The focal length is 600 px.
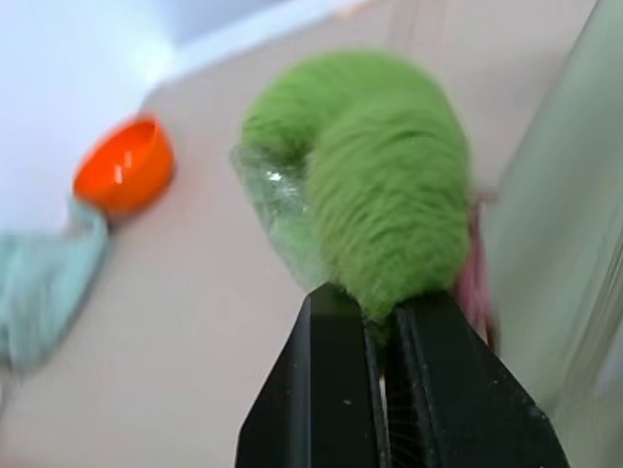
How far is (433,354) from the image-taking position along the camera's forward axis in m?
0.07

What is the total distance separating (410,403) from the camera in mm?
66

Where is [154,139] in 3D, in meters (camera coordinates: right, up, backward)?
(-0.152, 0.091, -0.587)

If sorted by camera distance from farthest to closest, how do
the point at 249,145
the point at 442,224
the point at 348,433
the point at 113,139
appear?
the point at 113,139 → the point at 249,145 → the point at 442,224 → the point at 348,433

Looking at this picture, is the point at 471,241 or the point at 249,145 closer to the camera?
the point at 471,241

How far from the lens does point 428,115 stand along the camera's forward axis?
8.9 cm

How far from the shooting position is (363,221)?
3.18 inches

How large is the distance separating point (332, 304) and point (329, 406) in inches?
0.67

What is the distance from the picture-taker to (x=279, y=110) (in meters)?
0.10

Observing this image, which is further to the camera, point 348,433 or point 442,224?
point 442,224

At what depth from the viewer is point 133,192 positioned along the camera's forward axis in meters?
0.58

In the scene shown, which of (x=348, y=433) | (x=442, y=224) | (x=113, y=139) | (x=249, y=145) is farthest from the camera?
(x=113, y=139)

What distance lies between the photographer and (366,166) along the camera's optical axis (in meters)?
0.08

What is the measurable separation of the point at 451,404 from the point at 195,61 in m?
0.81

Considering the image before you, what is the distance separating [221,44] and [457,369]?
79.5cm

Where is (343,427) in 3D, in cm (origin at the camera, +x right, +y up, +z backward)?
(0.3, -2.0, -6.1)

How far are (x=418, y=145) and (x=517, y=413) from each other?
0.129ft

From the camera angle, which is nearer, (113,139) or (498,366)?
(498,366)

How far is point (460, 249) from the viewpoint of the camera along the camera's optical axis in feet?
0.27

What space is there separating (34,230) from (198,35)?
0.41 m

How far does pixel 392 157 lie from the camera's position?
84mm

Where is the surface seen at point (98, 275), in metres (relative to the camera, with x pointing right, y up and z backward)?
(-0.209, -0.041, -0.588)
